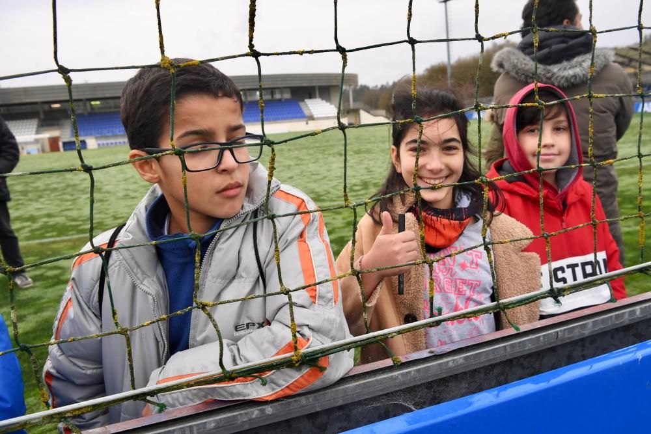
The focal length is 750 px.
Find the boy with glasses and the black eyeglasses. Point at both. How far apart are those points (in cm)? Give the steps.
Boy with glasses: at (213, 259), depth ≈ 107.4 cm
Black eyeglasses: at (216, 152), depth ≈ 104.3 cm
Offset across the image ≈ 15.2 cm
Depth offset = 107.4 − 104.3 = 3.1 cm
Distance = √(offset across the image² + depth offset²) = √(15.2² + 3.1²) = 15.5 cm
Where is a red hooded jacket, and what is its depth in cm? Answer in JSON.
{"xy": [558, 218], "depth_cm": 142.0}
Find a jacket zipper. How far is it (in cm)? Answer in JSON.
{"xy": [215, 241], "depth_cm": 108.2}
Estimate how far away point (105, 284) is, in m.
1.077
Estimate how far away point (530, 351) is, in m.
1.073
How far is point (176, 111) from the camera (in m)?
1.045
